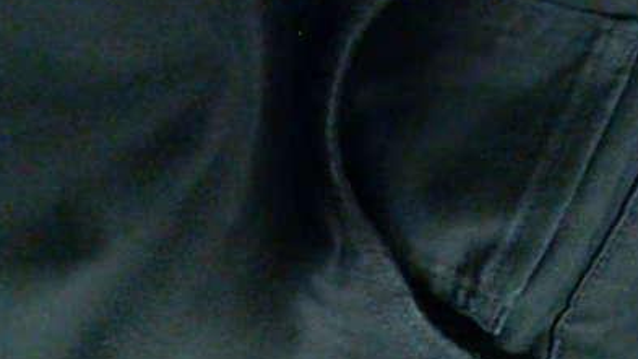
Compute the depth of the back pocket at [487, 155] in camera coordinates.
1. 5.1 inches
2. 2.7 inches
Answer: 1
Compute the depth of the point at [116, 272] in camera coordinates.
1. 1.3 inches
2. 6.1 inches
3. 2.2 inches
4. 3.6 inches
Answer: 2
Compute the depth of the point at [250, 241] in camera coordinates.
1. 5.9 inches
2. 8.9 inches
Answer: 1
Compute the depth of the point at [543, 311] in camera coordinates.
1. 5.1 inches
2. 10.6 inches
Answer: 1
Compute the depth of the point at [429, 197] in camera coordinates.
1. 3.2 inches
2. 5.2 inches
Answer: 2
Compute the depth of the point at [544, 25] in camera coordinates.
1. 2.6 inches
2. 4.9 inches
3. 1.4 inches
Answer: 2
